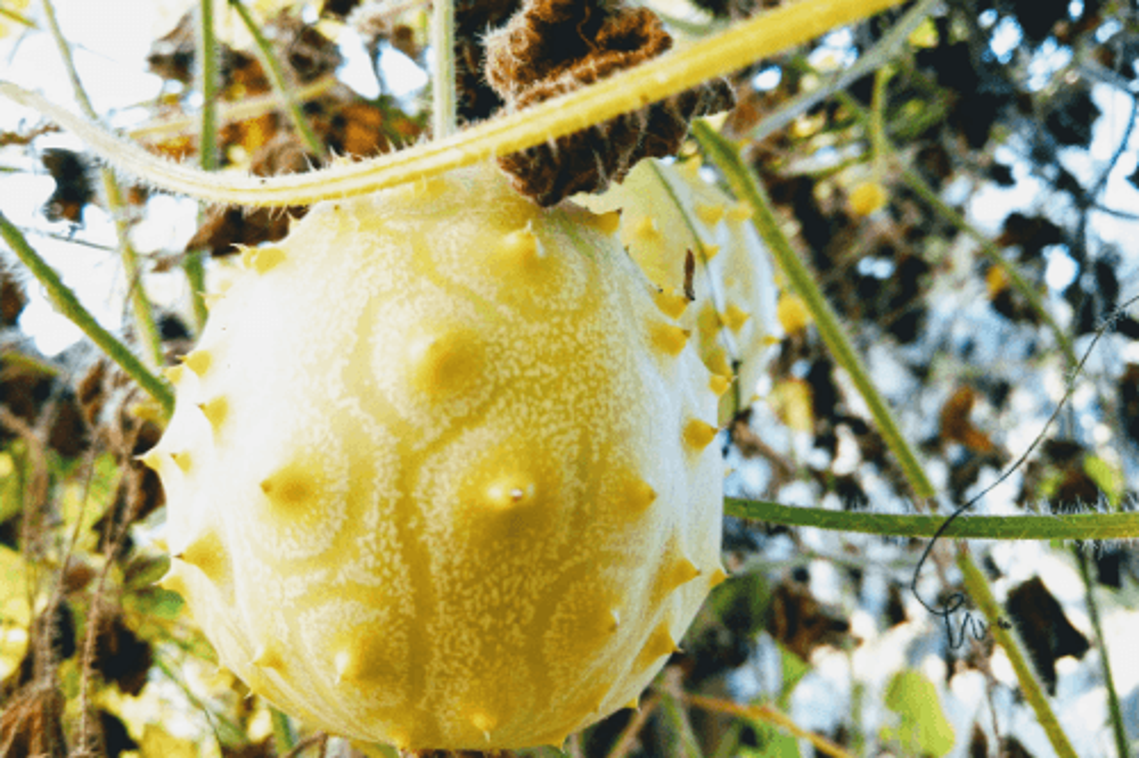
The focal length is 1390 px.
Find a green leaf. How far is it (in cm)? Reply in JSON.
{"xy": [919, 715], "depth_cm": 39.0}
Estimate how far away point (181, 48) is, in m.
0.344
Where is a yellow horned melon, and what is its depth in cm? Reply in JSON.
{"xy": [443, 472], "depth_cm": 20.9}
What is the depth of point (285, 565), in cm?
21.4
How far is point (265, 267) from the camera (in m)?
0.226
